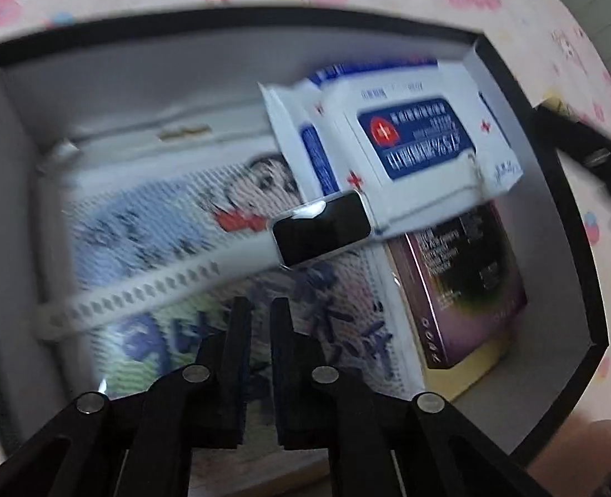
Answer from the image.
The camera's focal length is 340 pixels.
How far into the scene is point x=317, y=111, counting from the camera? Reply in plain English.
In camera coordinates, point x=317, y=111 has a depth of 15.8cm.
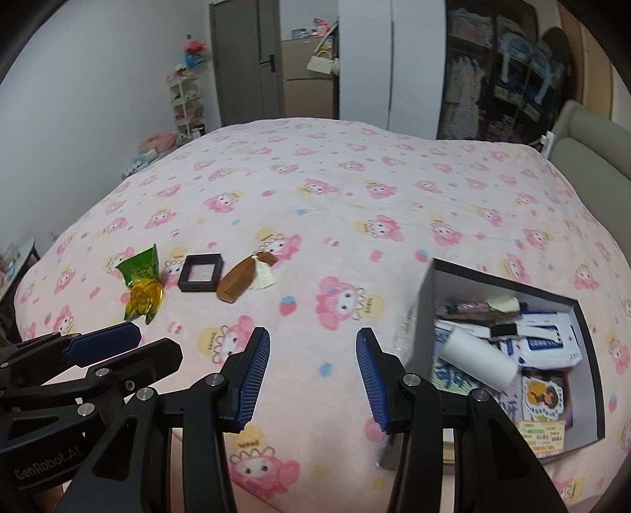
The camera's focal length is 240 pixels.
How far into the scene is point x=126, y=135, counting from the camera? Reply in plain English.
In camera coordinates, point x=126, y=135 has a depth of 139.5cm.
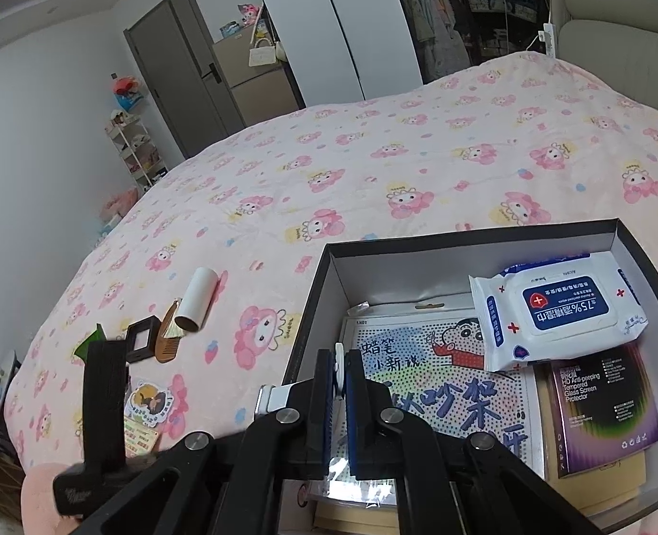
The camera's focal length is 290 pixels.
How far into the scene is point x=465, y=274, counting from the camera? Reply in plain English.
In camera coordinates, point x=465, y=274 has a depth of 24.5cm.
